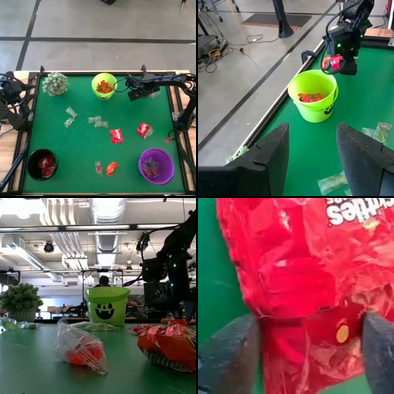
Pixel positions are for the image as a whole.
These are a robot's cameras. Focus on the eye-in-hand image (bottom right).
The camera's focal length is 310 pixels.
the red crinkly packet at (353, 271) depth (from camera) = 9.0 centimeters
sensor-to-point (249, 313) distance = 9.6 centimeters
dist point (284, 198) to the red crinkly packet at (353, 271) = 2.8 centimeters
depth reading for point (233, 251) = 8.4 centimeters
point (358, 239) z distance from camera = 8.9 centimeters
